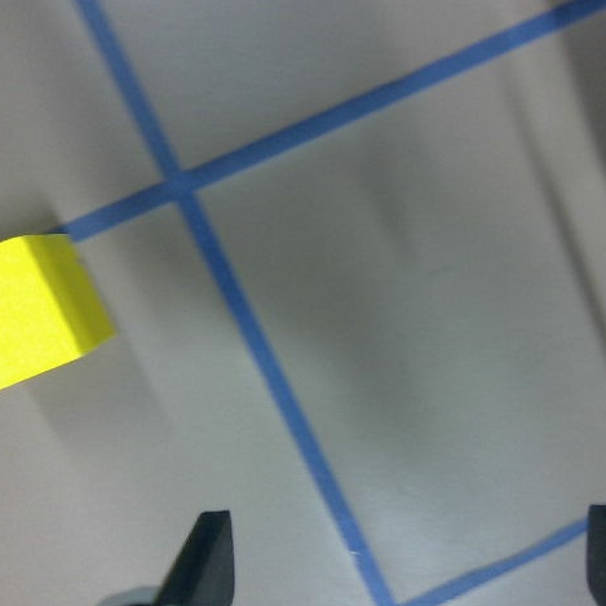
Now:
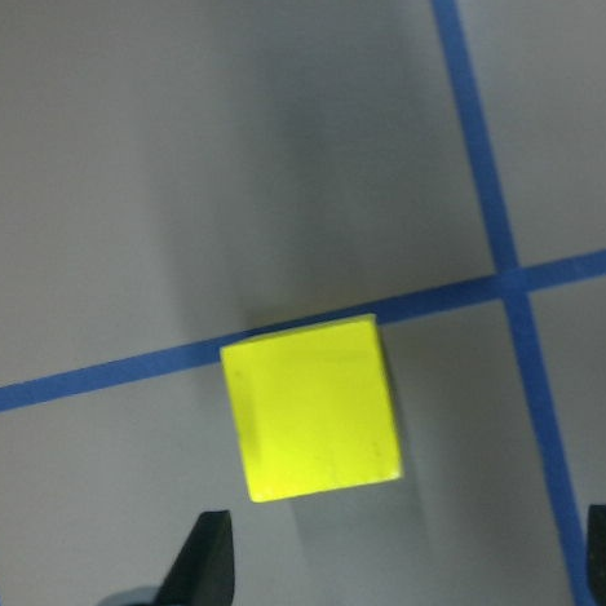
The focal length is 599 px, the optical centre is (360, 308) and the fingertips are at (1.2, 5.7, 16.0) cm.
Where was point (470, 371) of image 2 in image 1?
[163, 265]
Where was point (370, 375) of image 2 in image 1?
[34, 281]
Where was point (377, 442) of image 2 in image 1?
[56, 334]
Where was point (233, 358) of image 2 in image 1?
out of view
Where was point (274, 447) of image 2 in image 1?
out of view
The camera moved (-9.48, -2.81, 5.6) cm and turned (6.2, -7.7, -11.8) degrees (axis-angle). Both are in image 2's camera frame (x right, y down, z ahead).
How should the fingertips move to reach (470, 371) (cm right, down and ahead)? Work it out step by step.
In image 1: (163, 265)
Lens distortion: small
With the camera's turn undone = (163, 265) rotated by (-6.2, 7.7, 11.8) degrees = (255, 300)
Parallax in x = 255 - 470 = -215 px
Pixels from centre = 255 - 360 = -105 px
Depth = (focal length * move right - pixels from centre * move ahead) / parallax = (599 * (-9.48) - (-105) * 5.6) / (-215) = (-5678.52 - (-588)) / (-215) = -5090.52 / (-215) = 23.7 cm
Right of the camera = (x - centre x) * depth / focal length = (470 - 360) * 23.7 / 599 = 4.4 cm
Down from the camera = (y - centre y) * depth / focal length = (371 - 308) * 23.7 / 599 = 2.5 cm
From the fingertips = (right, down, depth) - fingertips = (4.4, 2.5, 23.7) - (1.2, 5.7, 16.0) = (3.2, -3.2, 7.7) cm
Is that point where the fingertips would close? no
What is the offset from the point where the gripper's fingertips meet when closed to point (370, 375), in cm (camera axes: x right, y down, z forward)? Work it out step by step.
In image 1: (34, 281)
Lens distortion: small
With the camera's turn undone = (34, 281) rotated by (-6.2, 7.7, 11.8) degrees = (137, 291)
Parallax in x = 137 - 370 = -233 px
Pixels from centre = 137 - 360 = -223 px
Depth = (focal length * move right - pixels from centre * move ahead) / parallax = (599 * (-9.48) - (-223) * 5.6) / (-233) = (-5678.52 - (-1248.8)) / (-233) = -4429.72 / (-233) = 19.0 cm
Right of the camera = (x - centre x) * depth / focal length = (370 - 360) * 19.0 / 599 = 0.3 cm
Down from the camera = (y - centre y) * depth / focal length = (375 - 308) * 19.0 / 599 = 2.1 cm
From the fingertips = (right, down, depth) - fingertips = (0.3, 2.1, 19.0) - (1.2, 5.7, 16.0) = (-0.9, -3.6, 3.0) cm
Is that point where the fingertips would close? no
